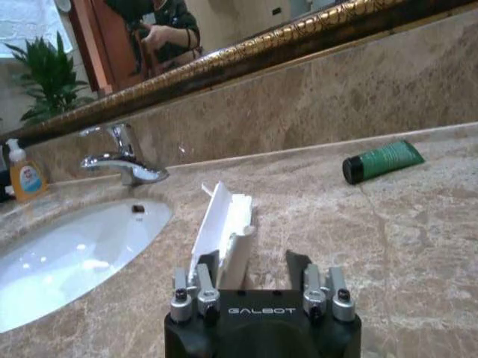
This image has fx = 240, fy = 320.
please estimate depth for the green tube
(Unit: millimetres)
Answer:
311
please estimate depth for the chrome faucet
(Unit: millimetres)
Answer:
561
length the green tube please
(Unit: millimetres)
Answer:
98
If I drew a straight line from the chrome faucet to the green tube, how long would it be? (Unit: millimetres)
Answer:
517
